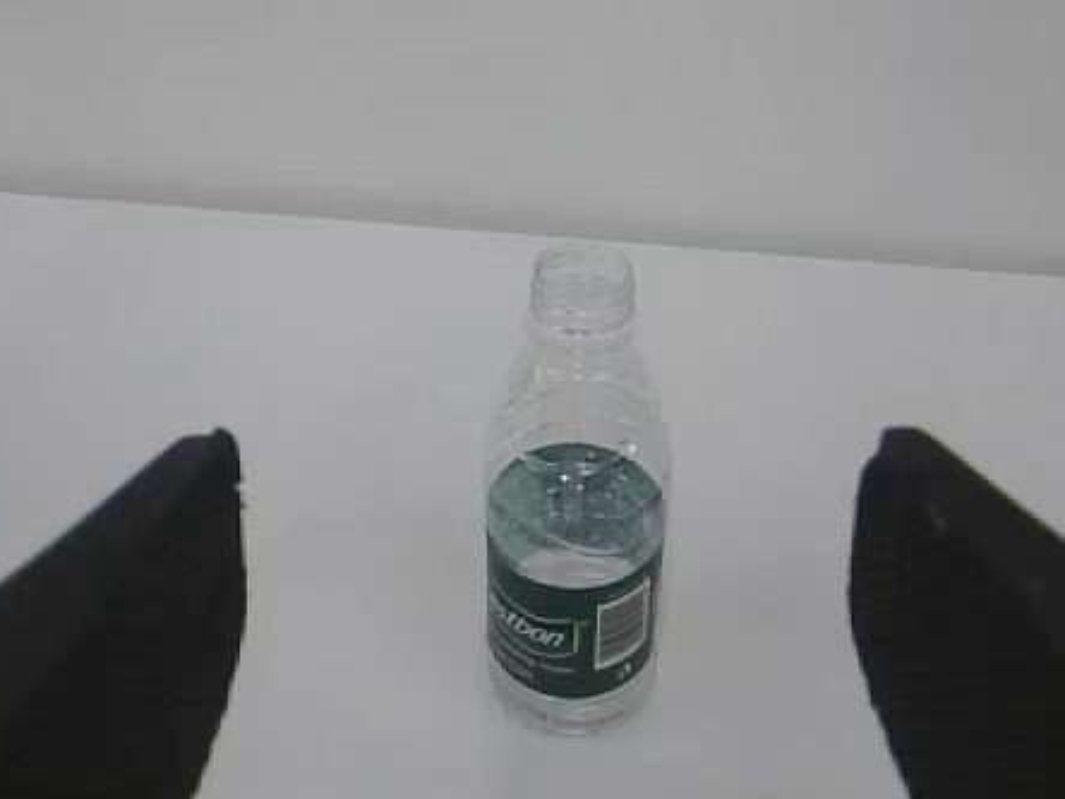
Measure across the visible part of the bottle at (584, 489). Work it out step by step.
Physical size: about 5.3 cm
Endpoints: (487, 482), (664, 495)
Apparent size = sqrt((664 - 487)^2 + (495 - 482)^2) = 177 px
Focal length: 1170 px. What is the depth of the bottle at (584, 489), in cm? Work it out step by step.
Depth = focal length * physical size / apparent size = 1170 * 5.3 / 177 = 35.0 cm
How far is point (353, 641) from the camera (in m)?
0.43
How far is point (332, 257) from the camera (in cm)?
63.9
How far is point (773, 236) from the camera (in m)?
0.69
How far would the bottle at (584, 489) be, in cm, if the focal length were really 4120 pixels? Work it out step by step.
Depth = focal length * physical size / apparent size = 4120 * 5.3 / 177 = 123.4 cm
